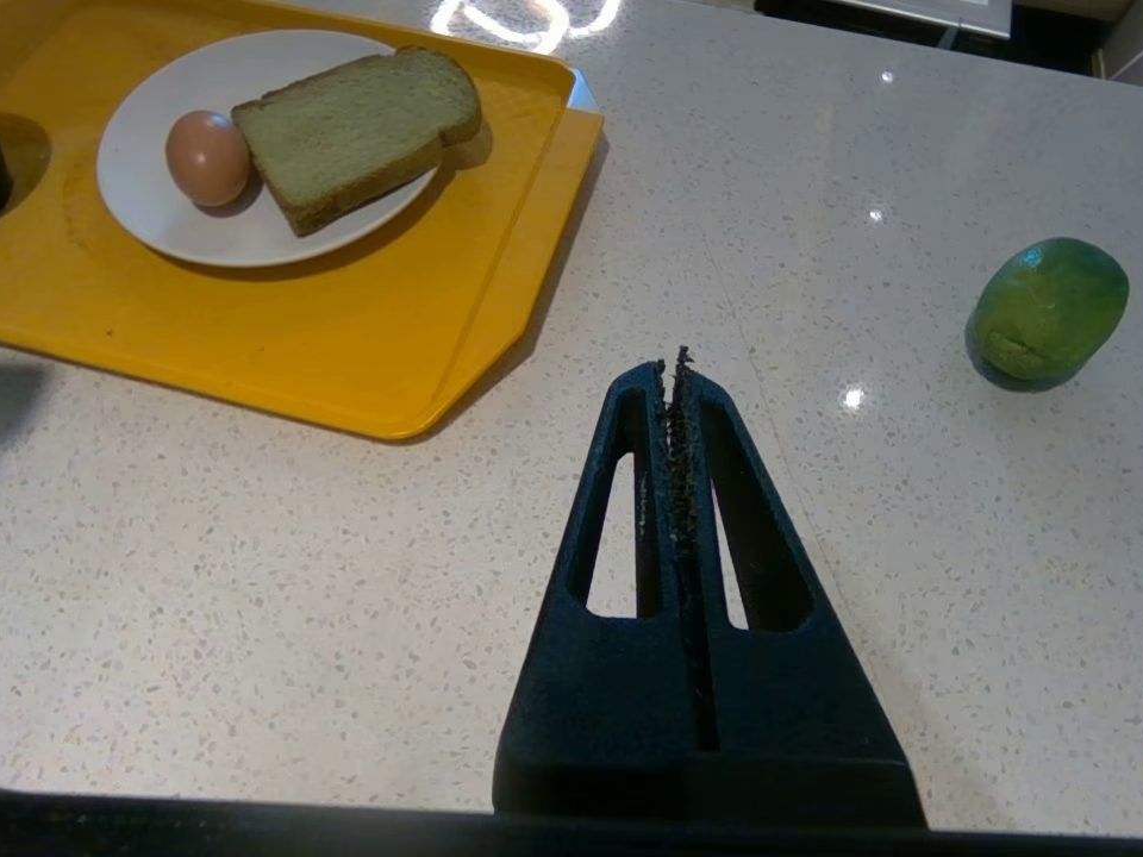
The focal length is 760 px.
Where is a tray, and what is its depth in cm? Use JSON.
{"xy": [342, 341], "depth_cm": 38.5}
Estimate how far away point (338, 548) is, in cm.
33.0
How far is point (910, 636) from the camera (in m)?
0.324
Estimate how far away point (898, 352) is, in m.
0.393
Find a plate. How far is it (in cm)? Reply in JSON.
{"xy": [236, 236], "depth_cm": 40.8}
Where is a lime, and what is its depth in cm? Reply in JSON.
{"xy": [1050, 305], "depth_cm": 34.0}
